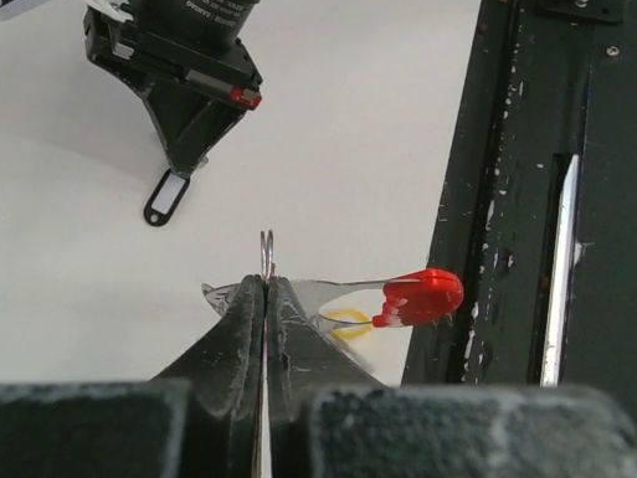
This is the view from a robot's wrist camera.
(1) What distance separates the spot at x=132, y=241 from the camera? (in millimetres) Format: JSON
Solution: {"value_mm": 383}
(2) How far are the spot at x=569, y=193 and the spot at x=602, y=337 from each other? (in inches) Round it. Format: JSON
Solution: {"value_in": 4}
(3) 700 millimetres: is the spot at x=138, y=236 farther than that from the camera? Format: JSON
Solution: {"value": false}
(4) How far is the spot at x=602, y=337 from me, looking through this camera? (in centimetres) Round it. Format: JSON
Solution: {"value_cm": 37}
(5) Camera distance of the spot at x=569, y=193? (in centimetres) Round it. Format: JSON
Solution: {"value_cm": 41}
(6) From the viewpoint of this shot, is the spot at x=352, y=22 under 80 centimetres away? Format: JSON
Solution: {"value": true}
